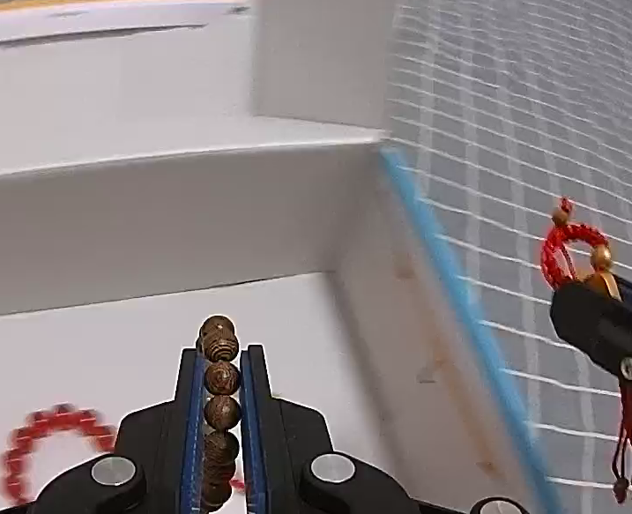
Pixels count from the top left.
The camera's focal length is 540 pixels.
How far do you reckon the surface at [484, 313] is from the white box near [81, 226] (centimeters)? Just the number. 28.8
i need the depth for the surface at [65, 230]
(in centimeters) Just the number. 25.6
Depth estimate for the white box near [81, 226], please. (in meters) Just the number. 0.257
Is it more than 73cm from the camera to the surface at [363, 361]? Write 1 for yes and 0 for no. 0
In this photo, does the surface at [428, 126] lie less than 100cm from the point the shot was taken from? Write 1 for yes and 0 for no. 1
